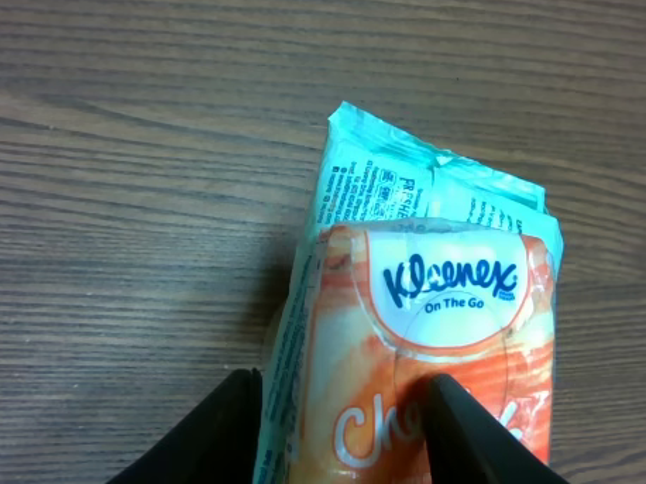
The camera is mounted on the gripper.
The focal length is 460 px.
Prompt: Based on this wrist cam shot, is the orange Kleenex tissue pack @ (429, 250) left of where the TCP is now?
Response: no

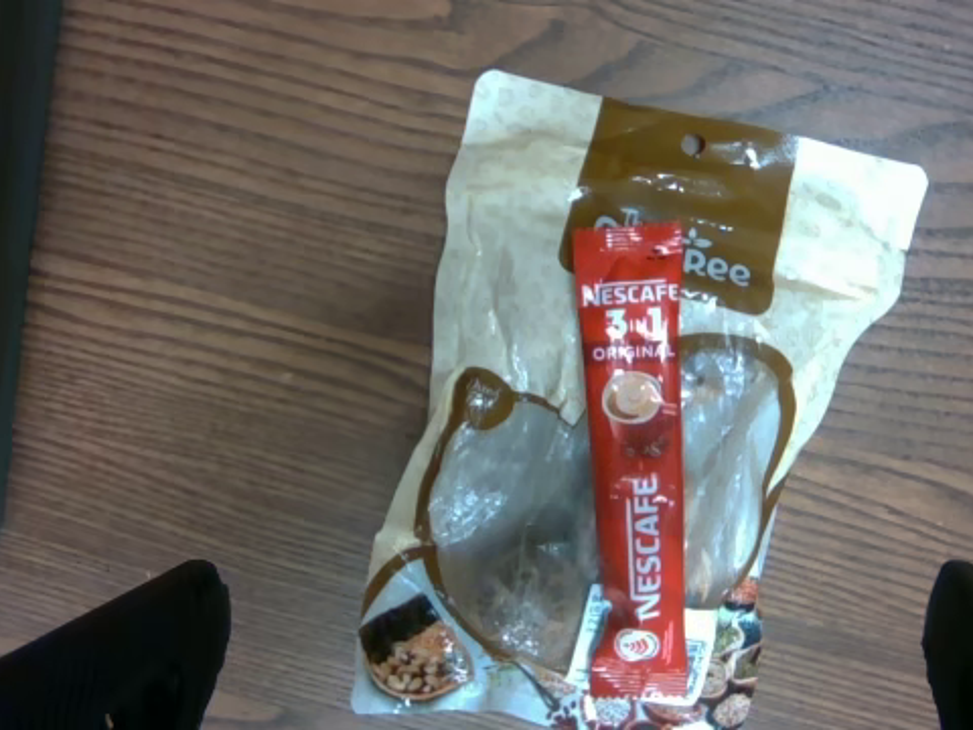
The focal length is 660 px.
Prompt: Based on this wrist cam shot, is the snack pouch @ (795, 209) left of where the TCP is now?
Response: no

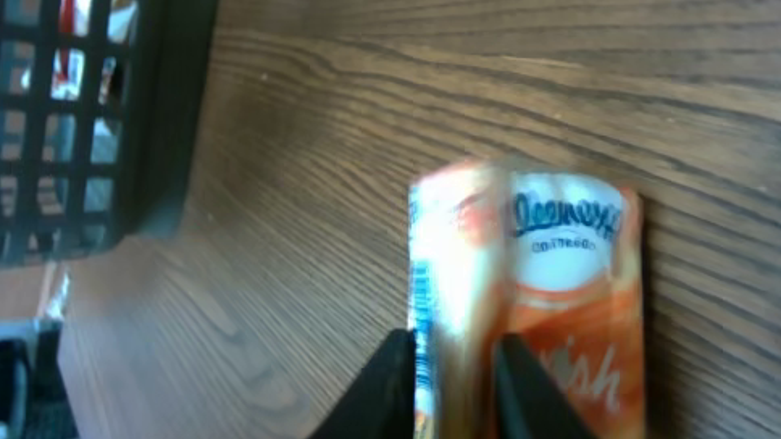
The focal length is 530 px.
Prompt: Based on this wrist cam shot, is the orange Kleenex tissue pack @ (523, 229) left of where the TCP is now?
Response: no

